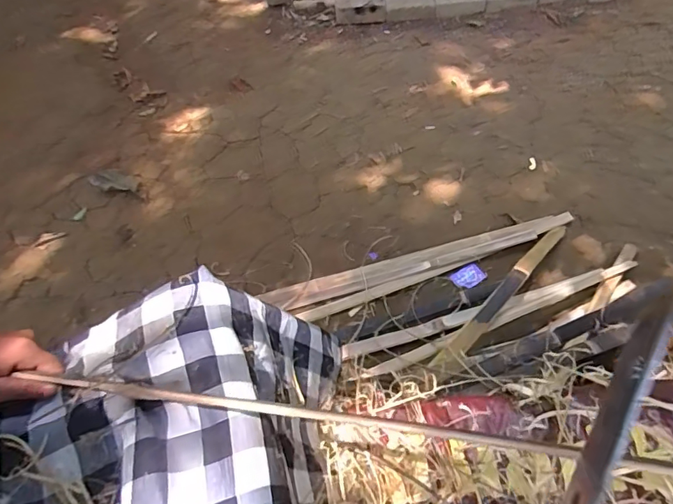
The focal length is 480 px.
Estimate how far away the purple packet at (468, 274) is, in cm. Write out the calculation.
Endpoints: (453, 284), (483, 270)
Actual size ≈ 8.5 cm
Apparent size = sqrt((483 - 453)^2 + (284 - 270)^2) = 33 px
Depth = focal length * actual size / apparent size = 480 * 8.5 / 33 = 123.6 cm
